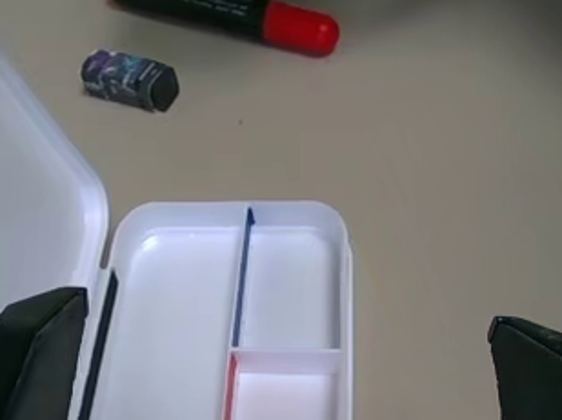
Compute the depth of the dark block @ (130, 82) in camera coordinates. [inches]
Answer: 12 inches
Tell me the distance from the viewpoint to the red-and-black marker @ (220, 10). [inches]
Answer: 13 inches
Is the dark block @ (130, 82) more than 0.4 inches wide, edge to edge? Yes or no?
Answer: yes
